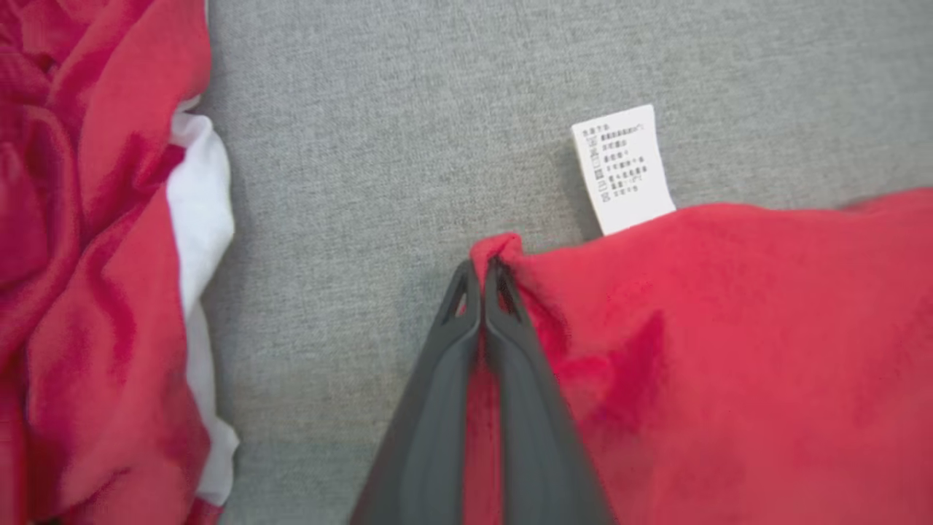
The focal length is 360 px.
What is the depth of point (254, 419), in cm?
11.0
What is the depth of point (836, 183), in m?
0.11
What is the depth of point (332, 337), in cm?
11.2
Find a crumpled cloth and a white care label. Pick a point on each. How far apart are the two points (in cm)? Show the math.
Crumpled cloth: pixel (95, 255), depth ≈ 9.6 cm
White care label: pixel (627, 167), depth ≈ 10.9 cm
Offset in the image plane ≈ 15.7 cm
Depth offset = 10.9 − 9.6 = 1.3 cm
Straight-line distance = √(offset in the image plane² + depth offset²) = √(15.7² + 1.3²) = 15.8 cm
